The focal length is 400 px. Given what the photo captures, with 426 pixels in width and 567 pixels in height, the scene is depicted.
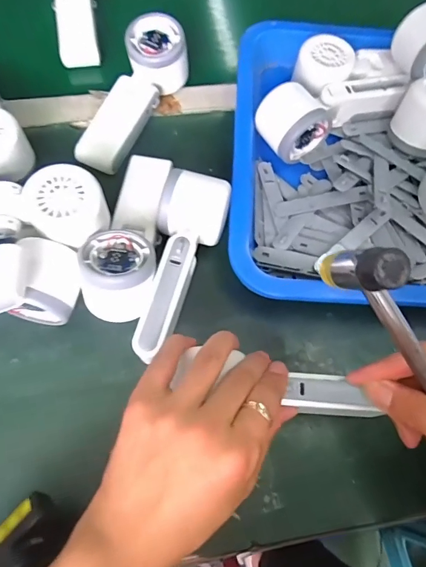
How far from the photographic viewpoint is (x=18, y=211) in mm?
309

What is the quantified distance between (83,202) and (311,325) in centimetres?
21.3

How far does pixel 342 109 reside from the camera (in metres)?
0.41

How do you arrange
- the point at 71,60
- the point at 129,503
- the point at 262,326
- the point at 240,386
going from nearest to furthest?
the point at 129,503
the point at 240,386
the point at 262,326
the point at 71,60

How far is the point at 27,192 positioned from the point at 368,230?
0.29 meters

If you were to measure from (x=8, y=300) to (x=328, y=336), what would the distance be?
24.8 centimetres

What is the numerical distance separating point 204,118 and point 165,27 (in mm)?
92

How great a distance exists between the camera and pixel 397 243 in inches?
14.03

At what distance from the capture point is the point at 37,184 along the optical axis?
306 mm

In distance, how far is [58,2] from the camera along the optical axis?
1.582ft

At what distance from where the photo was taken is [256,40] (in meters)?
0.44

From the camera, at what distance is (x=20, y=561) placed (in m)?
0.22

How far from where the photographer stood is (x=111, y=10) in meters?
0.81

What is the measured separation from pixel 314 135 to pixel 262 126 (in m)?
0.05

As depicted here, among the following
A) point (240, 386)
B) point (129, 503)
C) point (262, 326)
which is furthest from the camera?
point (262, 326)

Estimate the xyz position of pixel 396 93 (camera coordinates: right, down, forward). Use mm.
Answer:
(185, -191, 407)

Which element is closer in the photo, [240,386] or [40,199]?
[240,386]

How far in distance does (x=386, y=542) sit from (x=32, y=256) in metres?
0.94

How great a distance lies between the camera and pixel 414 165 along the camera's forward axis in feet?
1.30

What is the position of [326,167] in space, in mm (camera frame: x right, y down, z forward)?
(114, -116, 405)

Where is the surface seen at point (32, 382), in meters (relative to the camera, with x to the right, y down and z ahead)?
(-0.144, 0.079, 0.320)

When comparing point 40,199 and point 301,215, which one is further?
point 301,215

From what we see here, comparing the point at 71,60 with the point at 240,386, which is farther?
the point at 71,60
